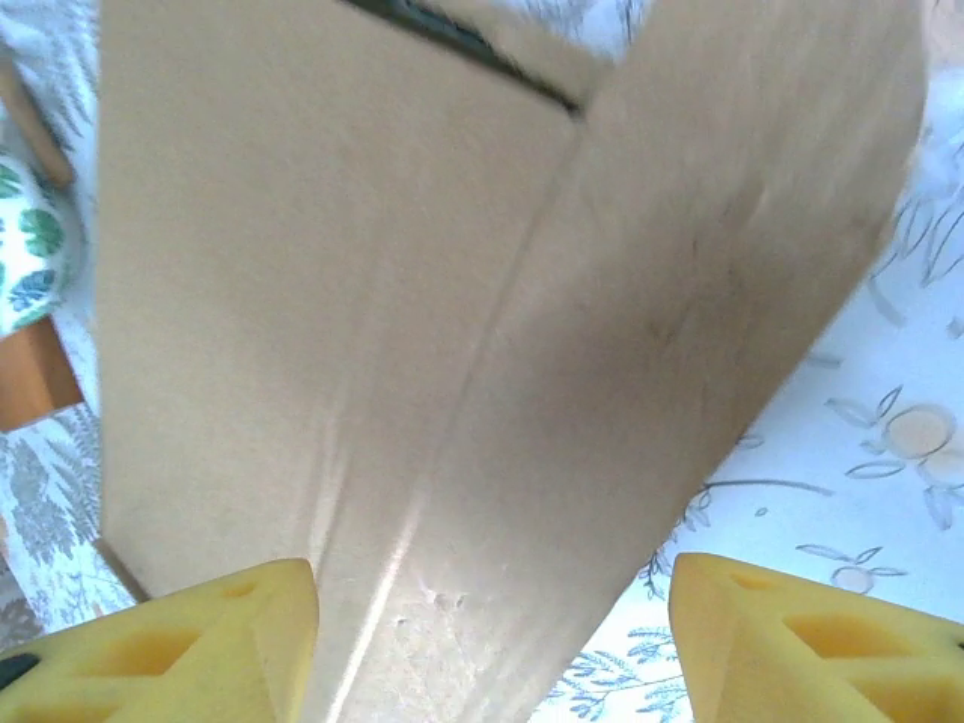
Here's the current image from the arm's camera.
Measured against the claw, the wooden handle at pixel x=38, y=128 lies left.
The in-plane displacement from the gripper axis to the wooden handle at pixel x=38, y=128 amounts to 9 inches left and 2 inches up.
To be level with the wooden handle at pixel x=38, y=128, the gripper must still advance 10 inches.
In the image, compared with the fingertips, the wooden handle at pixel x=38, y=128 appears higher.
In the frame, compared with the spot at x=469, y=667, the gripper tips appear higher.
